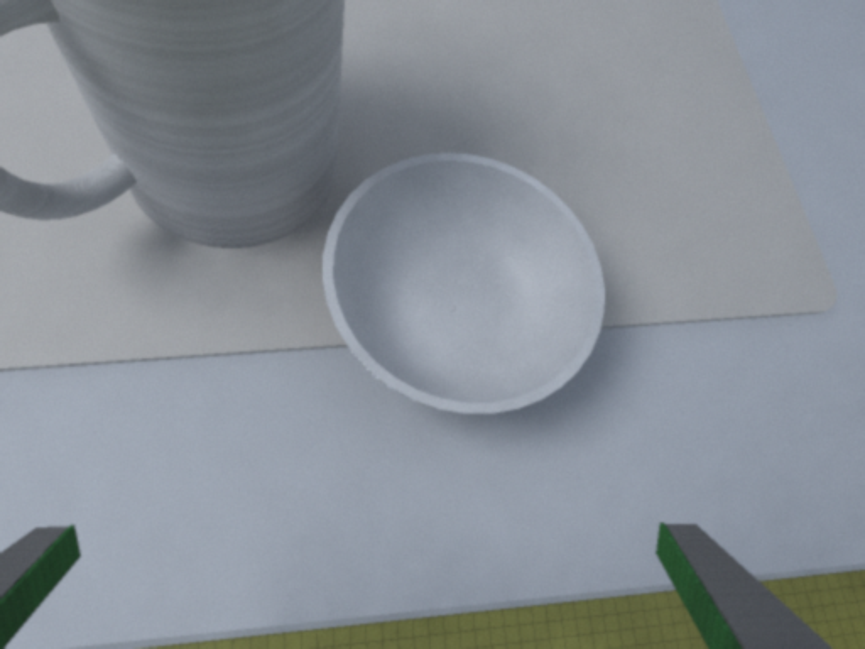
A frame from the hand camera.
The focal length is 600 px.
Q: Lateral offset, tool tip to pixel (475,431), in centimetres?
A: 2.6 centimetres right.
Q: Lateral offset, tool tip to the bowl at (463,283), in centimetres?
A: 2.3 centimetres right.
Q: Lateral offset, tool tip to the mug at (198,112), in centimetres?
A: 4.4 centimetres left.
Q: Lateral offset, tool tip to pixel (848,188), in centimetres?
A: 20.0 centimetres right.
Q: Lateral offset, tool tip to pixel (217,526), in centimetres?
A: 5.1 centimetres left.
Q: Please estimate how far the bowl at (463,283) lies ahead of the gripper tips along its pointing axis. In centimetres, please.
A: 11.6 centimetres.
